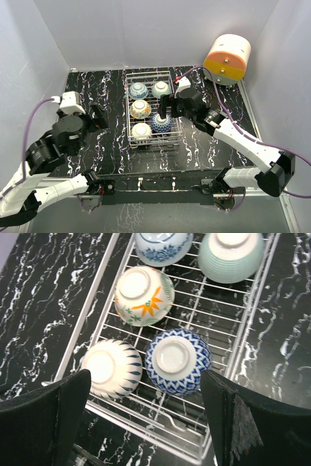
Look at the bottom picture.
fingertip-to-cream bowl at (x=111, y=367) distance = 0.171 meters
the zigzag bowl at (x=177, y=360) left or right of hand = Right
the zigzag bowl at (x=177, y=360) forward separation from the gripper tips along the gripper's axis = 0.085 meters
